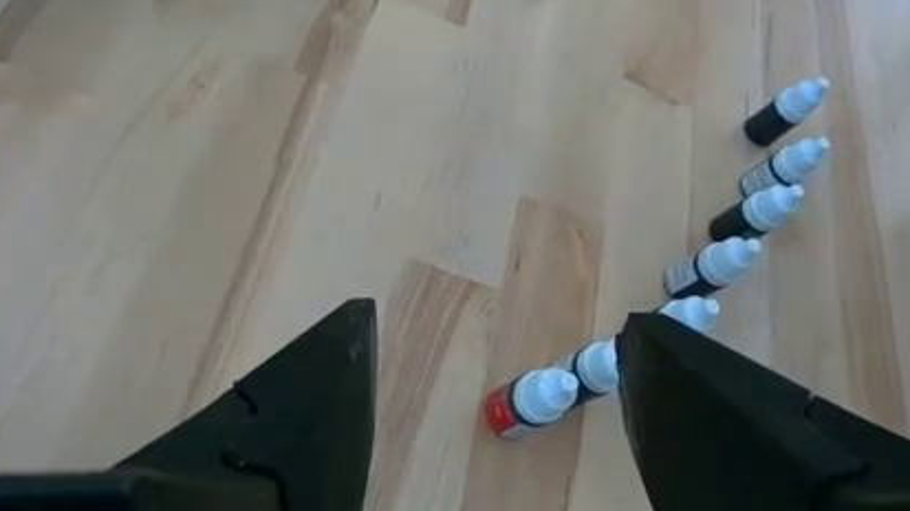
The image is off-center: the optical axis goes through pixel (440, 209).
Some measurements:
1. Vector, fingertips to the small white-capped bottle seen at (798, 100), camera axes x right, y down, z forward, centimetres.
(17.1, -7.4, 24.9)
